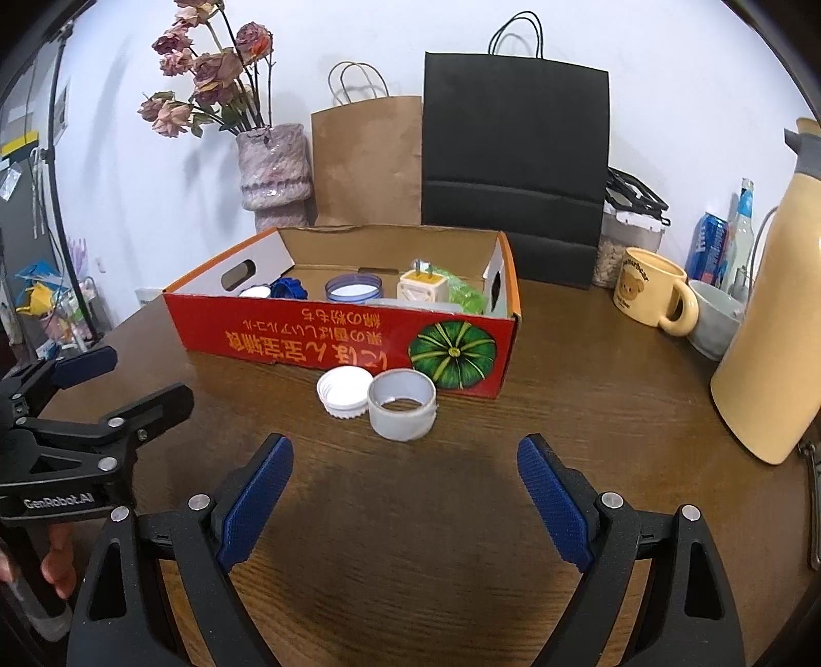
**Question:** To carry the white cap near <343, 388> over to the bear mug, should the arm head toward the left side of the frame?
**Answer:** no

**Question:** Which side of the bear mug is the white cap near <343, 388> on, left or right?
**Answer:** left

